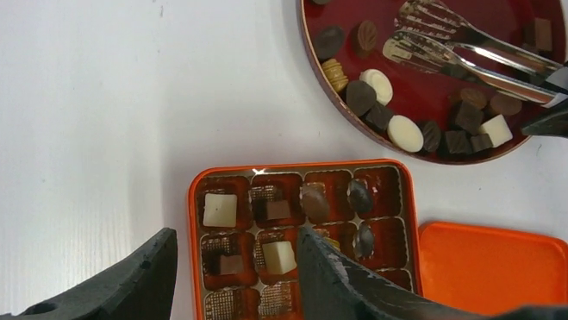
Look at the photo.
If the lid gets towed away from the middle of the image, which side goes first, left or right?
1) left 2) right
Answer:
2
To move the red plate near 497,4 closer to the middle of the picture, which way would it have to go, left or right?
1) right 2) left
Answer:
2
